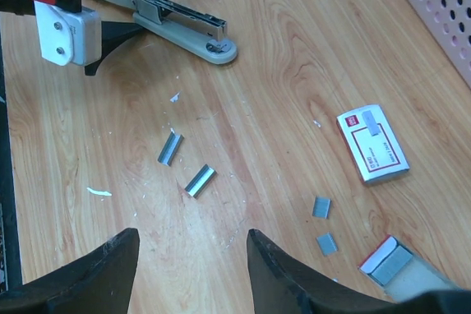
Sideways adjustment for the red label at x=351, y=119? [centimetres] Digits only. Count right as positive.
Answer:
14
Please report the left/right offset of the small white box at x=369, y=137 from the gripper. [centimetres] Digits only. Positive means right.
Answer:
15
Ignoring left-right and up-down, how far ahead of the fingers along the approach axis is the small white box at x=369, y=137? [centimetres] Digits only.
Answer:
14
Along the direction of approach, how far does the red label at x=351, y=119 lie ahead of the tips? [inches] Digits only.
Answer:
6
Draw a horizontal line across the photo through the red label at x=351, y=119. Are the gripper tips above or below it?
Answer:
below
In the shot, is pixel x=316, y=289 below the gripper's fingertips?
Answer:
yes
